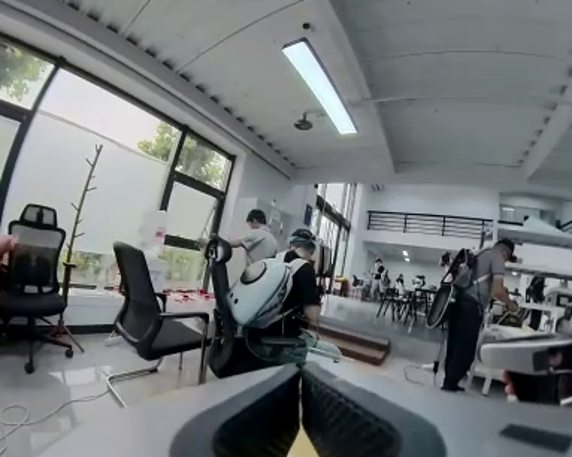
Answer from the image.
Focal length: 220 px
* **the spot at pixel [286, 94] camera distance:** 2.43 meters
* **d(the spot at pixel [127, 278], the spot at pixel [265, 185]):** 2.83 meters
* **the spot at pixel [265, 185] depth estimate:** 3.78 meters
* **the spot at pixel [269, 150] depth (from camera):** 3.67 meters
* **deeper object, the spot at pixel [268, 165] vs the spot at pixel [136, 257]:** the spot at pixel [268, 165]
* **camera range to the spot at pixel [127, 278]:** 1.22 meters
